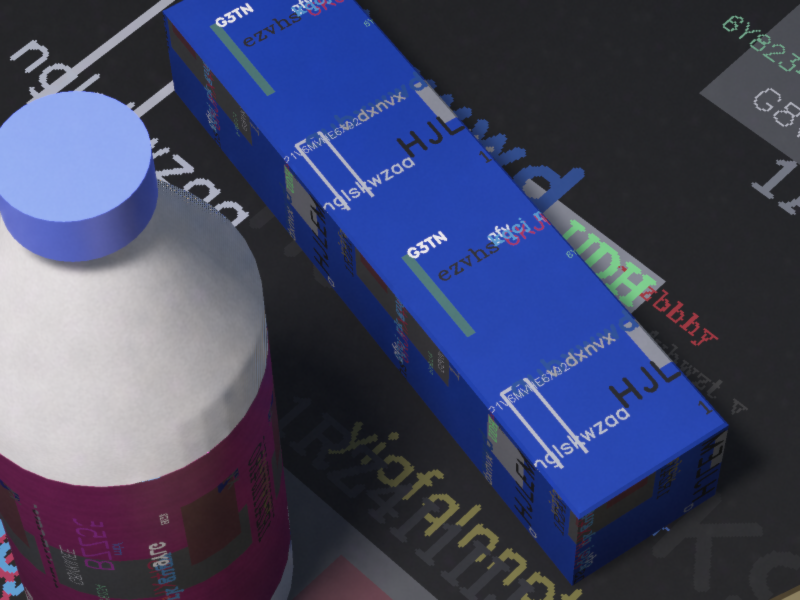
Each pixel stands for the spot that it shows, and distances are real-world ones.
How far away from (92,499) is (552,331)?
0.453 ft

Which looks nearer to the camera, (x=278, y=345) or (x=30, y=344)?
(x=30, y=344)

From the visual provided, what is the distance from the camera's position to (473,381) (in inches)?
22.57

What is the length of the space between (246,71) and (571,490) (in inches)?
5.79

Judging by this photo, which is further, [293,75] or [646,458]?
[293,75]

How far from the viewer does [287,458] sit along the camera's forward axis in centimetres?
60.4

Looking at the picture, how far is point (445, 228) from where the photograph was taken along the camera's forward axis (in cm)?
59.8

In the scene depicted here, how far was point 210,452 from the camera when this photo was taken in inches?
19.30

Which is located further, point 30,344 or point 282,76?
point 282,76

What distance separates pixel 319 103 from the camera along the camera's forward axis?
619mm

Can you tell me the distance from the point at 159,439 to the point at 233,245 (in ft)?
0.141

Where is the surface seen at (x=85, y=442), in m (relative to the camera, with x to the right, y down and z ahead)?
(-0.061, 0.028, 0.471)

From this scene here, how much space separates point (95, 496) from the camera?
1.605 ft

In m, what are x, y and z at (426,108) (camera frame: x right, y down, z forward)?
(0.007, -0.049, 0.618)

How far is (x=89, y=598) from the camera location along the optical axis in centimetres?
53.1

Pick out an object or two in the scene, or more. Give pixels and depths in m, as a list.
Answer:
- box (452, 272): 0.590 m

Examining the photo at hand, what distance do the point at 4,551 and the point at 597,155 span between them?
0.192m

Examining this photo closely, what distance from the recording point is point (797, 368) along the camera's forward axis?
2.020ft
